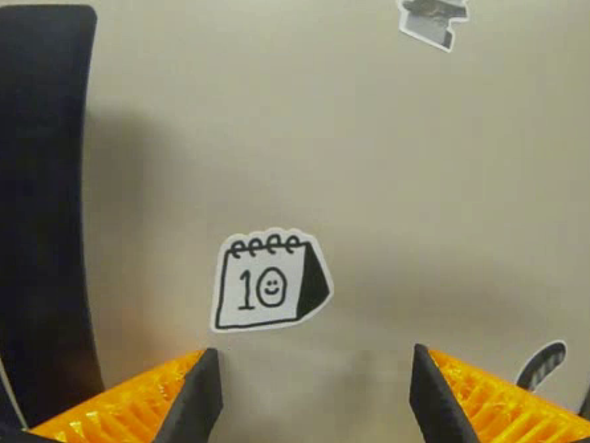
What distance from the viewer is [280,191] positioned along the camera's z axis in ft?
0.470

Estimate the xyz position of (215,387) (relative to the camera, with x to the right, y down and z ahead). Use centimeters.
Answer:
(-3.0, 7.0, 14.4)

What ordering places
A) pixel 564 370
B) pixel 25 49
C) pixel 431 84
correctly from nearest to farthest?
pixel 25 49 < pixel 431 84 < pixel 564 370

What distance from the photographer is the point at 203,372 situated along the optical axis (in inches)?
5.21

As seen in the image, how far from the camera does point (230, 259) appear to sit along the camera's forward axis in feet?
0.468

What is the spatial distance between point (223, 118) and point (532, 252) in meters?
0.163

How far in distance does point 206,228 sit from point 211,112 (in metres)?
0.044

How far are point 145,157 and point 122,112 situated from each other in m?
0.018

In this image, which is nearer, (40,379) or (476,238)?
(40,379)

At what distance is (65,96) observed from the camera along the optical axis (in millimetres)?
113

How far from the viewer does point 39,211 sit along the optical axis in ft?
0.386

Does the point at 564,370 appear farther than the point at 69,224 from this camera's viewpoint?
Yes

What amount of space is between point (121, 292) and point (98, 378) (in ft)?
0.135

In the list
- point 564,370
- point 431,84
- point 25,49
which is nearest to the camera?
point 25,49

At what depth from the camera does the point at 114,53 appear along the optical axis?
0.382 feet

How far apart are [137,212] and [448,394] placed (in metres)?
0.114

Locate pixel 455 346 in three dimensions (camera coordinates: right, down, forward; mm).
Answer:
(75, 69, 182)

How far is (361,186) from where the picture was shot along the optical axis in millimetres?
152

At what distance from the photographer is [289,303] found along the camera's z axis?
152mm

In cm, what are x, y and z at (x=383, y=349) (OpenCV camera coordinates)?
(3.7, 6.2, 16.9)

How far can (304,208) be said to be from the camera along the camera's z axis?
14.7 cm

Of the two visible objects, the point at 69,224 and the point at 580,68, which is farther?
the point at 580,68

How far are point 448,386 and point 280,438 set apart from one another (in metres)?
0.089
